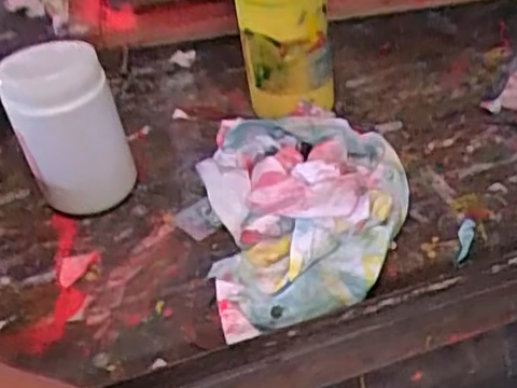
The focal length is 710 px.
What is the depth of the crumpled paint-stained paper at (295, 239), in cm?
67.4
